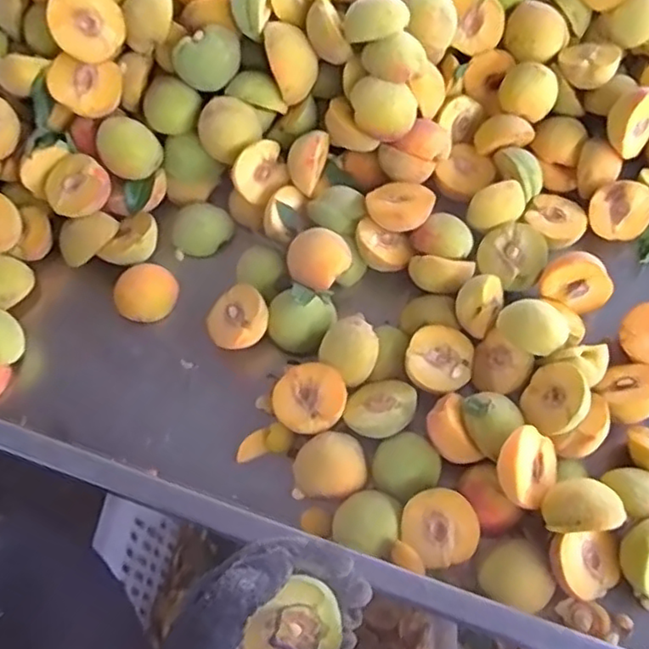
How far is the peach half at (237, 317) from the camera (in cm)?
60.8
